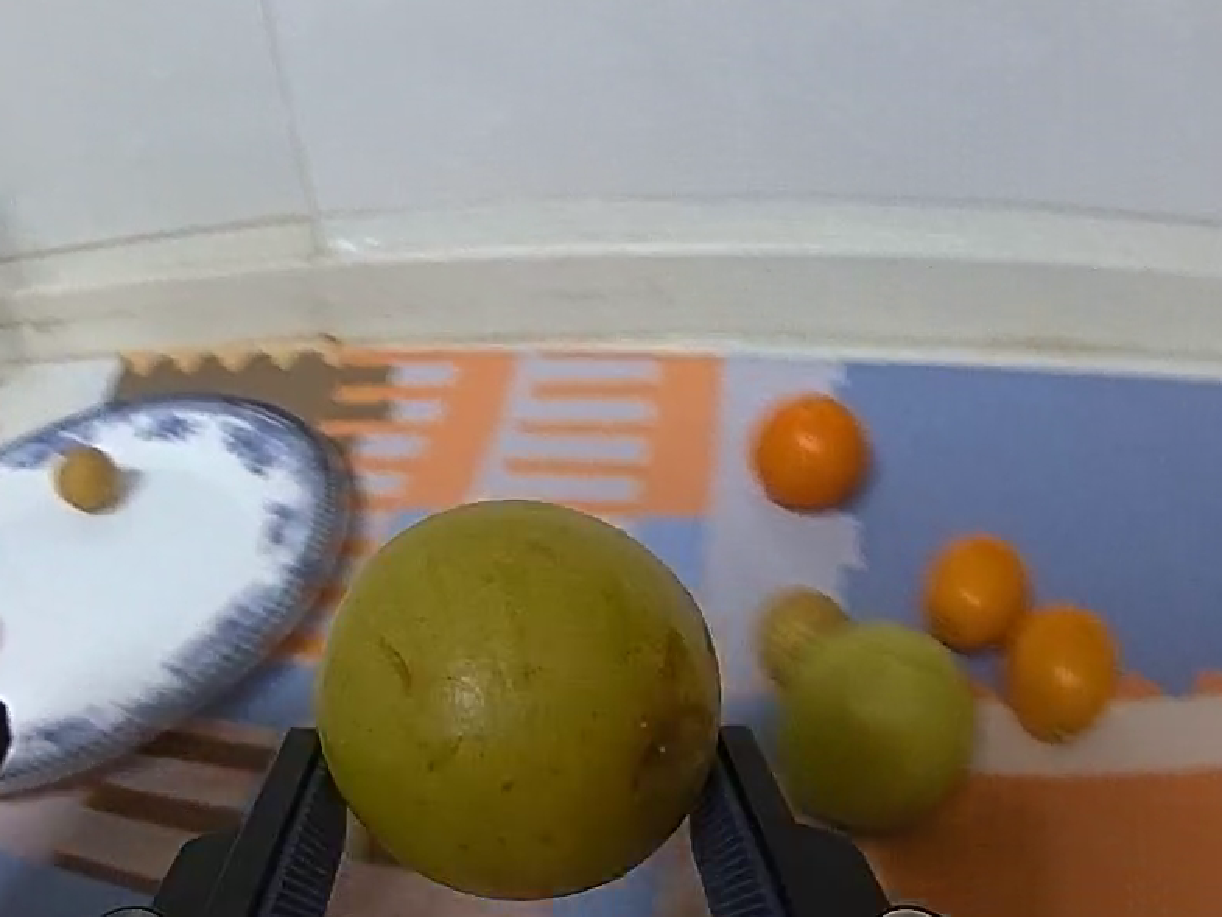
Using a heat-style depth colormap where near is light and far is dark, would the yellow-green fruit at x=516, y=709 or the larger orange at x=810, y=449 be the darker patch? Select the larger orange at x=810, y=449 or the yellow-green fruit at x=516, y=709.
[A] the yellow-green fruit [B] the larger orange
B

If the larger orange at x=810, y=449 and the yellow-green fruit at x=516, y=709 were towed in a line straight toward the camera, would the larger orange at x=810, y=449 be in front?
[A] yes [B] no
B

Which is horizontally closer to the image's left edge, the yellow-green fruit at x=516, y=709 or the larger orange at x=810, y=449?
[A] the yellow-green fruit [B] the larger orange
A

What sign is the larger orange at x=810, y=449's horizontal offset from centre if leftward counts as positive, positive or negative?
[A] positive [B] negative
B

